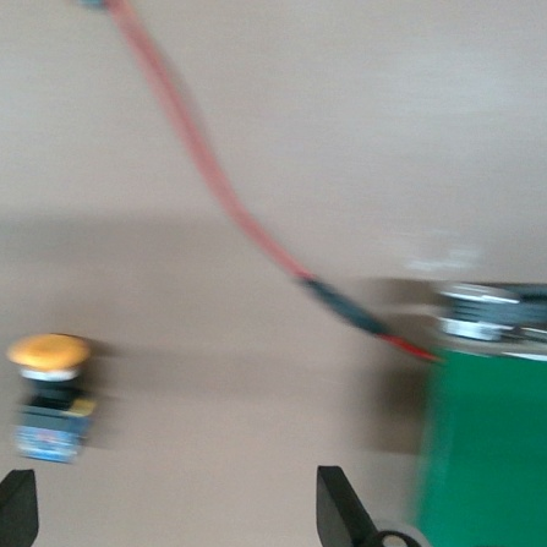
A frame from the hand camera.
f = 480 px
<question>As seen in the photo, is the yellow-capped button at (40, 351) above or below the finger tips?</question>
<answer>Above.</answer>
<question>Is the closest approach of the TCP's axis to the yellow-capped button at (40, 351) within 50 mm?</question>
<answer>No.</answer>
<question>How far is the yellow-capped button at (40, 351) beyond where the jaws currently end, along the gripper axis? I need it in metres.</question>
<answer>0.126</answer>
